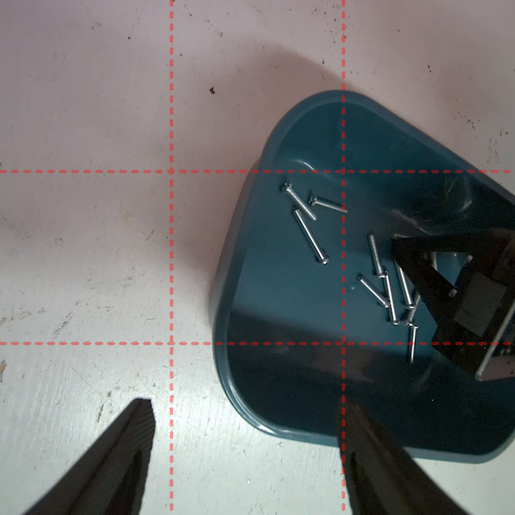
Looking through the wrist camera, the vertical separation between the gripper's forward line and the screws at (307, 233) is 0.3 inches up.
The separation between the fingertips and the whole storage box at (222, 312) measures 1.6 inches.
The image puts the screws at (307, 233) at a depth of 8.1 inches.
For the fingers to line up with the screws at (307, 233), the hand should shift 1.9 inches right.
